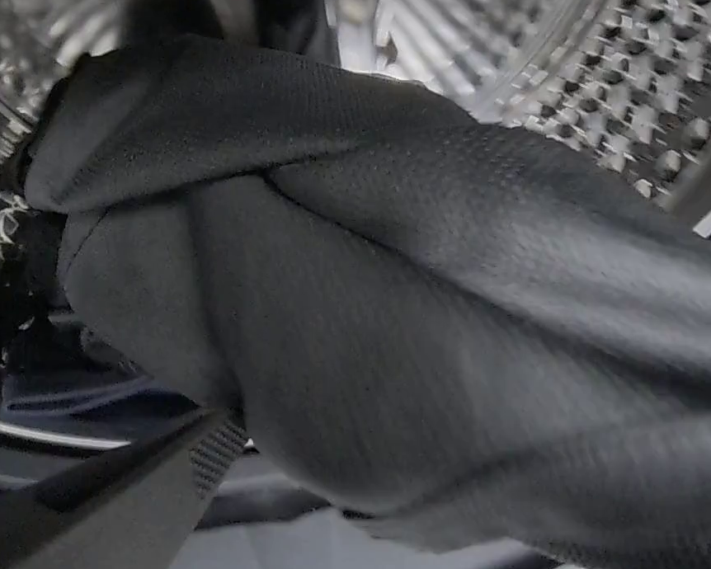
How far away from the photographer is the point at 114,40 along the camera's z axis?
8.65 inches

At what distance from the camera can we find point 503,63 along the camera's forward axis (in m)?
0.279

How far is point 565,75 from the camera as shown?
261 mm

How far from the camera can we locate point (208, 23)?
215 mm

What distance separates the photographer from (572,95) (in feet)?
0.848

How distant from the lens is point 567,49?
25.2cm

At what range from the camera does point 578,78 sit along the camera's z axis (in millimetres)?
250

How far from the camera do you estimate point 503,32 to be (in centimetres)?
26.2
